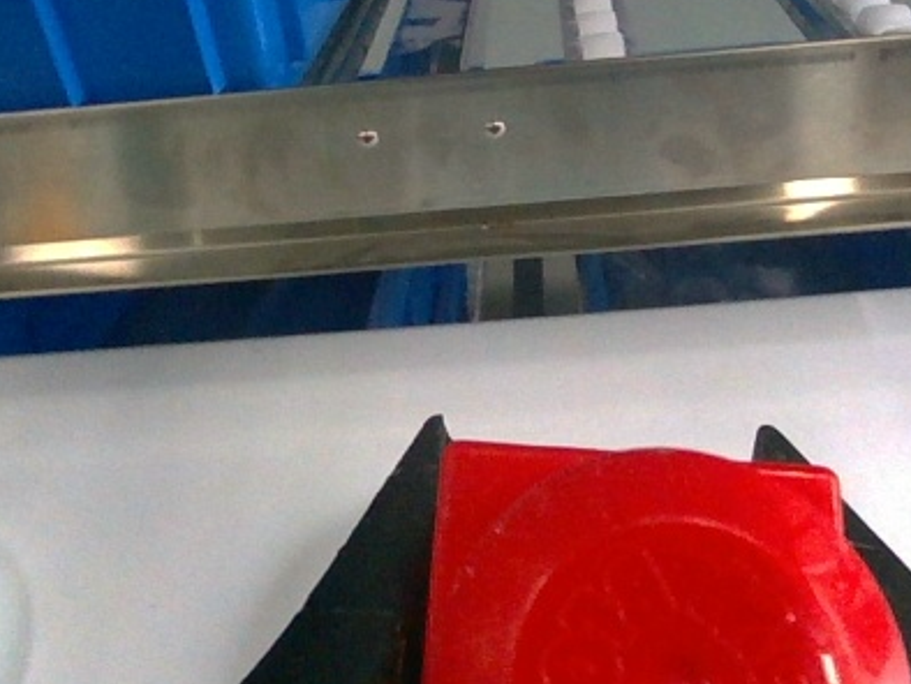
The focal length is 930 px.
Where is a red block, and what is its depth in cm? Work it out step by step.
Pixel: (646, 618)
Edges: (428, 610), (891, 610)
Apparent span = 891 − 428 = 463 px
Actual span ≈ 3.3 cm
Distance = focal length × actual span ÷ apparent span = 930 × 3.3 ÷ 463 = 6.6 cm
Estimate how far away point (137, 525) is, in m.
0.44
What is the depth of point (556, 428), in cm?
46.4
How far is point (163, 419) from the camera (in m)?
0.49
